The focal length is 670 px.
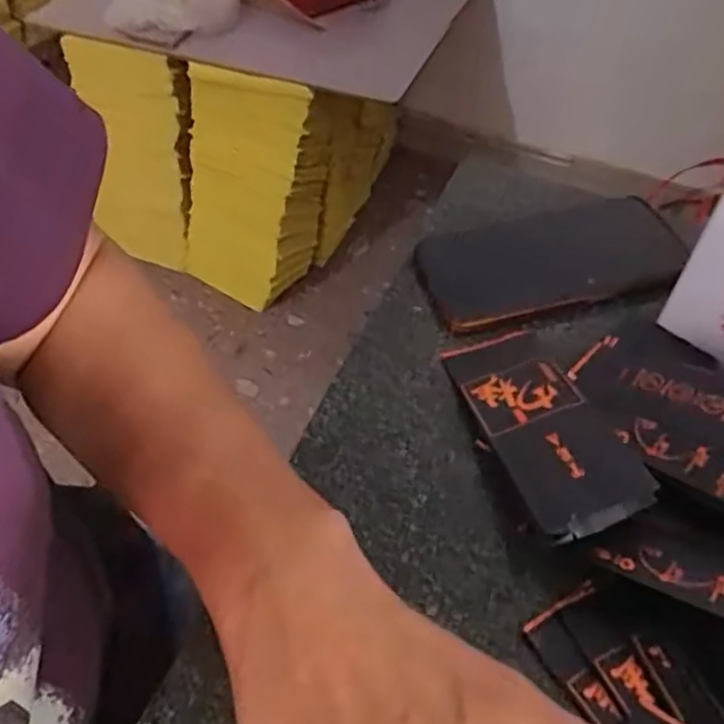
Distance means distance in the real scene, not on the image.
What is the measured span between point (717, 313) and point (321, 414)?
0.700 feet

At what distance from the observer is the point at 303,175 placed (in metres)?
1.259

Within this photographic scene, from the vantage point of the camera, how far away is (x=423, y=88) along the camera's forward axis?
1466 millimetres

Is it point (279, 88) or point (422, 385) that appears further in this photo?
point (279, 88)

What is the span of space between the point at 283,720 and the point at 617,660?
15.4 cm

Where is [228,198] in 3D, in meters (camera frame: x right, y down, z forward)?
(-0.264, -0.324, 1.356)

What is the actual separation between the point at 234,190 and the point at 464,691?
125.9 cm

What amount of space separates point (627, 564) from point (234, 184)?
3.940 ft

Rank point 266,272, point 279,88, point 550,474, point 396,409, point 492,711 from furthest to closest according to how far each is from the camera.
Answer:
point 266,272, point 279,88, point 396,409, point 550,474, point 492,711

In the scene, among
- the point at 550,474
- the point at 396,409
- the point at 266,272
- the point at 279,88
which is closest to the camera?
the point at 550,474

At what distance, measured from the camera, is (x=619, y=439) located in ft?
1.030

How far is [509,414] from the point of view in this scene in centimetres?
33.8

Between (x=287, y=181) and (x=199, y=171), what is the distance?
214mm

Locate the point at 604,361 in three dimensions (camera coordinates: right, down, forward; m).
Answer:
(0.128, 0.000, 0.350)

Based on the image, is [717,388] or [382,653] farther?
[717,388]

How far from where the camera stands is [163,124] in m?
1.357

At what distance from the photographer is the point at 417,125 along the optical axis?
5.512 ft

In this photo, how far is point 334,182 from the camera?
1.508 meters

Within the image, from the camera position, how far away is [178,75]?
128.3 cm

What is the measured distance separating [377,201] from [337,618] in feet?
4.965

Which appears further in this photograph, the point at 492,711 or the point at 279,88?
the point at 279,88

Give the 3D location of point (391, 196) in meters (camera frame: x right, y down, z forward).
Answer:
(0.074, -0.401, 1.646)

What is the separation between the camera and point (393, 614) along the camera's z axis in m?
0.211
